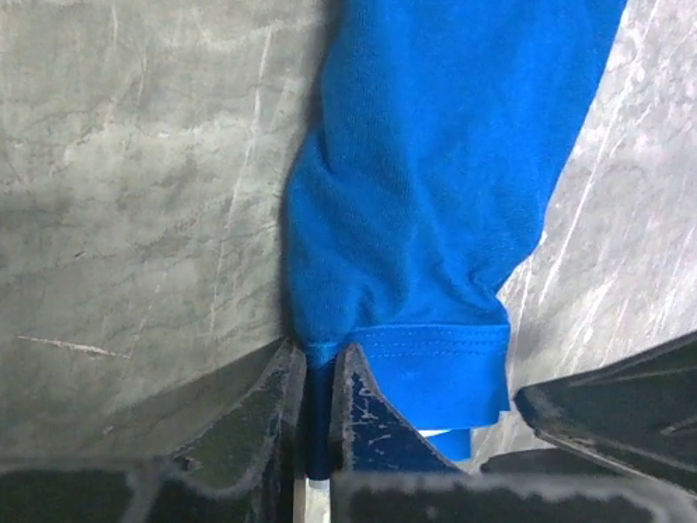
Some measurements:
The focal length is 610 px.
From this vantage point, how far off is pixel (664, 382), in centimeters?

17.7 centimeters, roughly.

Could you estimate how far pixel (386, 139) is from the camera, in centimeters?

Looks like 13.7 centimeters.

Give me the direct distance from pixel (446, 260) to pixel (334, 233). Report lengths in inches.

It comes to 1.4 inches.

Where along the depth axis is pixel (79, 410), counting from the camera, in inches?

It's about 4.4 inches away.

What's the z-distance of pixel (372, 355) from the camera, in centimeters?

That's 15.4 centimeters.

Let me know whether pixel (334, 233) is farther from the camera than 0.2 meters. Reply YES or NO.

NO.

